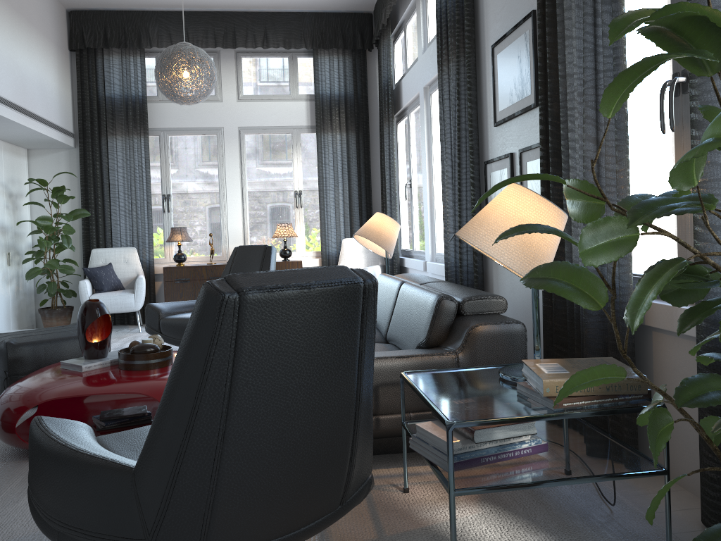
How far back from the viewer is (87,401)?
131 inches

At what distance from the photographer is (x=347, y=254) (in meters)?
6.76

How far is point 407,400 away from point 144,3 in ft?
18.5

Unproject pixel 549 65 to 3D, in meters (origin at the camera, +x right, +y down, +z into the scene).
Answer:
(0.80, -0.76, 2.65)

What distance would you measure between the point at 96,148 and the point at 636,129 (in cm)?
565

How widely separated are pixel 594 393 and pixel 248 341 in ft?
3.18

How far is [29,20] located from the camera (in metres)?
5.44

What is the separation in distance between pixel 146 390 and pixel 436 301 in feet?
4.13

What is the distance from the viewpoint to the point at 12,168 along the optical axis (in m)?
6.15

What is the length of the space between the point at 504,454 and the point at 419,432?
0.24 meters

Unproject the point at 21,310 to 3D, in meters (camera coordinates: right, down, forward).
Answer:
(-3.38, 0.65, 6.22)

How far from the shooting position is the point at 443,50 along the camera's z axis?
13.8 feet

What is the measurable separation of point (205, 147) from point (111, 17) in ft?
5.29

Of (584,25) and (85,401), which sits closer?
(584,25)

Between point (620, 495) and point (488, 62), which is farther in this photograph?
point (488, 62)

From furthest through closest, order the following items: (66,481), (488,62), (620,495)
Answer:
(488,62), (620,495), (66,481)

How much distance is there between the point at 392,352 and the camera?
2396 mm

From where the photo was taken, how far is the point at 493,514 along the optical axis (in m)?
1.92

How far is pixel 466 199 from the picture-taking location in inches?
156

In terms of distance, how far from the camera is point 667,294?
1.08m

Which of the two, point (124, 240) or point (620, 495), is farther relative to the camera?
point (124, 240)

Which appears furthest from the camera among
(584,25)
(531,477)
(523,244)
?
(584,25)

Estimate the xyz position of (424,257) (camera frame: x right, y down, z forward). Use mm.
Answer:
(584, 109, 5660)
